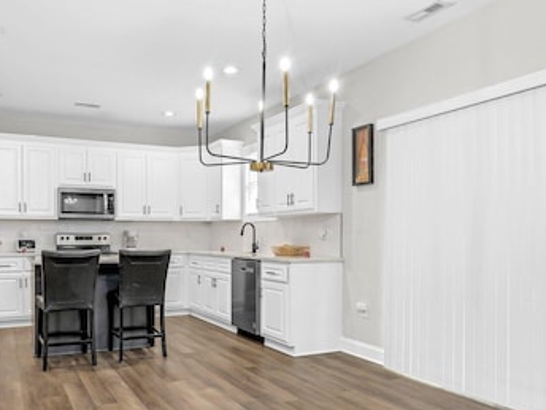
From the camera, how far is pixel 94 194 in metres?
6.25

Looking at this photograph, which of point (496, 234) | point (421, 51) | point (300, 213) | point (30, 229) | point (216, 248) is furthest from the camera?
point (216, 248)

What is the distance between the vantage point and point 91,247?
634 cm

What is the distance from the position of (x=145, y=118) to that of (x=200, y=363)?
3.82 meters

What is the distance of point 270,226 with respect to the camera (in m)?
6.10

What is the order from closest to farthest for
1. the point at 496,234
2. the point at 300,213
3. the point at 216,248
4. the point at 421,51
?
the point at 496,234, the point at 421,51, the point at 300,213, the point at 216,248

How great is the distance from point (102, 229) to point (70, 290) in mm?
2935

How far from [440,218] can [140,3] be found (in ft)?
8.97

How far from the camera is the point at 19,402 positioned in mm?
2955

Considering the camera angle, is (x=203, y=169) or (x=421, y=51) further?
(x=203, y=169)

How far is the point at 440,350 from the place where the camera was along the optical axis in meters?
3.83

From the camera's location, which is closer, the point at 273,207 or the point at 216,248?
the point at 273,207

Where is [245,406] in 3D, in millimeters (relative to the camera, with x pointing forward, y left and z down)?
(3126, 189, 1343)

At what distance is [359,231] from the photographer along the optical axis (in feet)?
15.4

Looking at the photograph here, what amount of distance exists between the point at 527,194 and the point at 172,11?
2742 millimetres

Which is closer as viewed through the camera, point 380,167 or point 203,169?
point 380,167

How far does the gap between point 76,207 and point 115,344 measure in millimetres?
2347

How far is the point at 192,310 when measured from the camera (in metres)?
6.54

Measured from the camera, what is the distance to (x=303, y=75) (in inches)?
201

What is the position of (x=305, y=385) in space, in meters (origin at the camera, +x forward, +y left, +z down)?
(3.64, -0.24, 1.38)

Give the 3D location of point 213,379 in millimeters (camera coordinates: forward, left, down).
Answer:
(3698, 476, 1381)

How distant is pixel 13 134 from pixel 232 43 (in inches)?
136

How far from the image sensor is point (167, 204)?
22.6 feet
